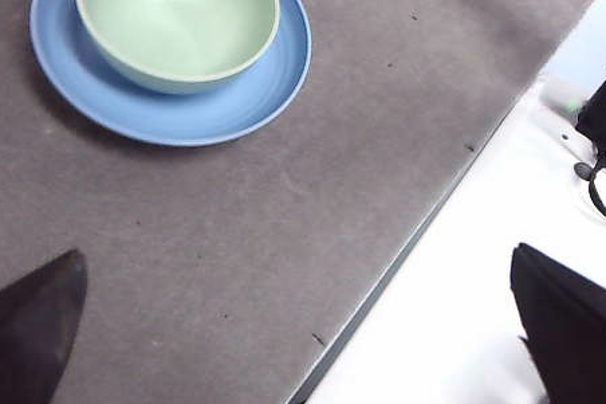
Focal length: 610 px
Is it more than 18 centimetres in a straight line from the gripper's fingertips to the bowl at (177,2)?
Yes
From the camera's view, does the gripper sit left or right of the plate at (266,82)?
Right
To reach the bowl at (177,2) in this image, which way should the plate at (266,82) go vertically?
Up
